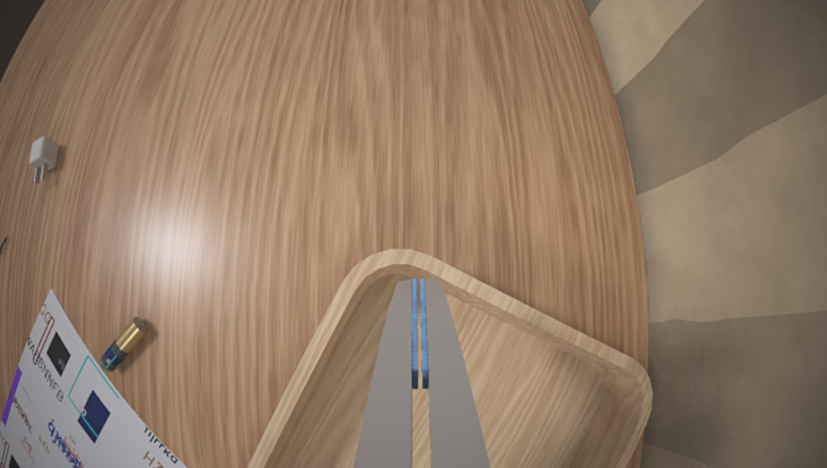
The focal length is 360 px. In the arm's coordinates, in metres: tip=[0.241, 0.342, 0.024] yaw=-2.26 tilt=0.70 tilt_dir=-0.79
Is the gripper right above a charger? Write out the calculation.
Charger: pixel (43, 157)
Spot straight below the gripper: (402, 300)
Gap right in the image ≈ -0.332 m
Gap up in the image ≈ 0.110 m
Image right, in the arm's axes = (cos(yaw), sin(yaw)) = (cos(-2.26), sin(-2.26)) = (-0.636, -0.772)
Image up, in the arm's axes = (-sin(yaw), cos(yaw)) = (0.772, -0.636)
Move = gap right * image right + gap up * image up = -0.332 * (-0.636, -0.772) + 0.110 * (0.772, -0.636) = (0.296, 0.186) m
New position = tip + move = (0.241, 0.342) + (0.296, 0.186) = (0.537, 0.528) m
Length of the move = sqrt(0.296^2 + 0.186^2) = 0.350 m
Lined up (within 0.02 m)? 0.350 >= 0.02, so no
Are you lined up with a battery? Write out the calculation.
Battery: pixel (124, 344)
Spot straight below the gripper: (402, 300)
Gap right in the image ≈ -0.196 m
Gap up in the image ≈ -0.039 m
Image right, in the arm's axes = (cos(yaw), sin(yaw)) = (cos(-2.26), sin(-2.26)) = (-0.636, -0.772)
Image up, in the arm's axes = (-sin(yaw), cos(yaw)) = (0.772, -0.636)
Move = gap right * image right + gap up * image up = -0.196 * (-0.636, -0.772) + (-0.039) * (0.772, -0.636) = (0.095, 0.176) m
New position = tip + move = (0.241, 0.342) + (0.095, 0.176) = (0.336, 0.518) m
Length of the move = sqrt(0.095^2 + 0.176^2) = 0.200 m
Lined up (within 0.02 m)? 0.200 >= 0.02, so no
